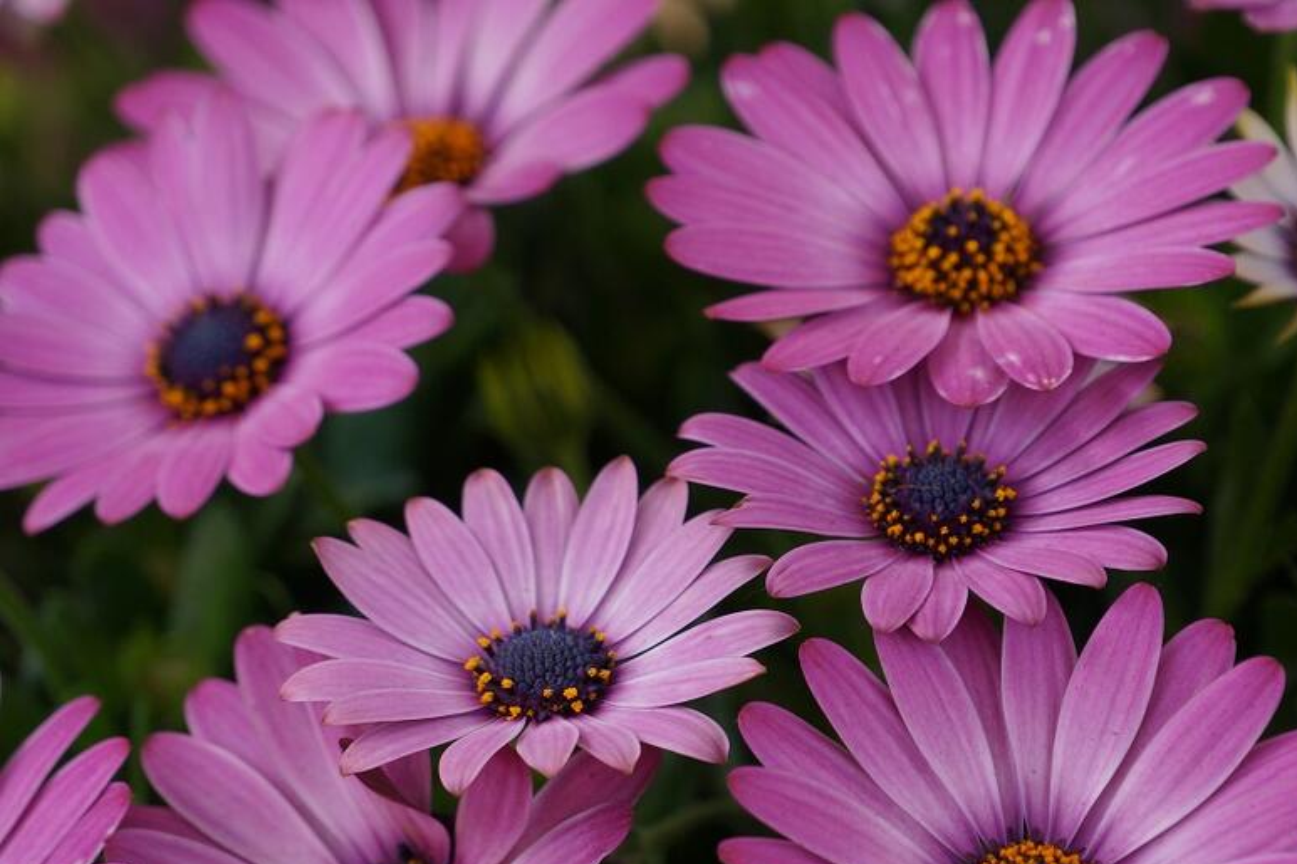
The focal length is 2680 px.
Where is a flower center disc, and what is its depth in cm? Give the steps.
Location: (963, 252)
Edge pixels: (891, 255), (1037, 250)
Apparent size = sqrt((1037 - 891)^2 + (255 - 250)^2) = 146 px
True size ≈ 1.5 cm
Depth = focal length * true size / apparent size = 2680 * 1.5 / 146 = 27.5 cm
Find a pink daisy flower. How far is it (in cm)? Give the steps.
Location: (943, 489)
Edge pixels: (671, 468), (1195, 504)
Apparent size = sqrt((1195 - 671)^2 + (504 - 468)^2) = 525 px
True size ≈ 5.1 cm
Depth = focal length * true size / apparent size = 2680 * 5.1 / 525 = 26.0 cm
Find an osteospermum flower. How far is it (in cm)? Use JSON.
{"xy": [1042, 817], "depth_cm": 25.4}
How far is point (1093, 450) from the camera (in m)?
0.26
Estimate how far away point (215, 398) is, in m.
0.30
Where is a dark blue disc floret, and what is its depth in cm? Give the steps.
Location: (542, 670)
Edge pixels: (472, 675), (616, 663)
Apparent size = sqrt((616 - 472)^2 + (675 - 663)^2) = 144 px
True size ≈ 1.4 cm
Depth = focal length * true size / apparent size = 2680 * 1.4 / 144 = 26.1 cm
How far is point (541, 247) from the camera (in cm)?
37.6
